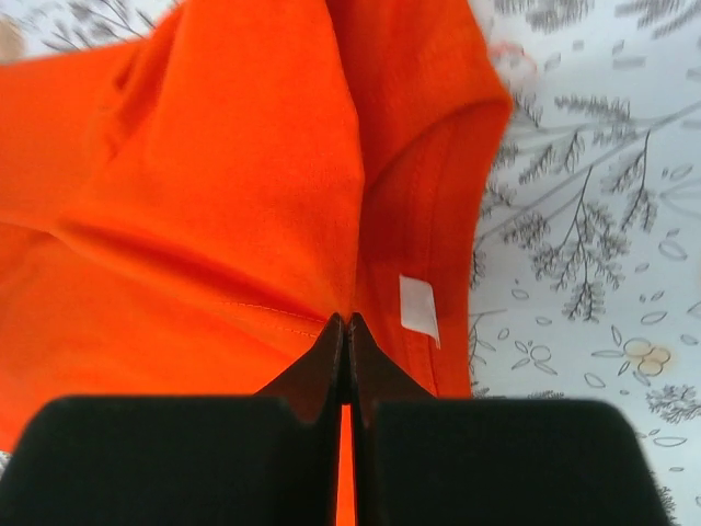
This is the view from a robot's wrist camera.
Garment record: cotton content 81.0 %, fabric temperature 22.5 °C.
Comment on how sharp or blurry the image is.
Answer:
The image is somewhat soft, with the upper left area looking blurry.
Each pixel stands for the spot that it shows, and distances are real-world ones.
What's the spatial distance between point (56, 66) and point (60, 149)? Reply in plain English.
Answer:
About 4.5 centimeters apart.
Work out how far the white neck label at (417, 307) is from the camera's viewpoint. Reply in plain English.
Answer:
I'd say 19.3 centimeters.
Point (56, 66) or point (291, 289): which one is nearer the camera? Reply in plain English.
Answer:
Point (291, 289), it seems.
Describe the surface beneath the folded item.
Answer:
It is a white surface printed with grey leafy branches and small plant shapes.
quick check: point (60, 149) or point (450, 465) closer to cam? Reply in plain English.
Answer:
Point (450, 465) is the nearer one.
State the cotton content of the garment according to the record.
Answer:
The cotton content of the garment is 81.0 %.
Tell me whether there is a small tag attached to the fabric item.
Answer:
Yes, a small white tag is attached to it.
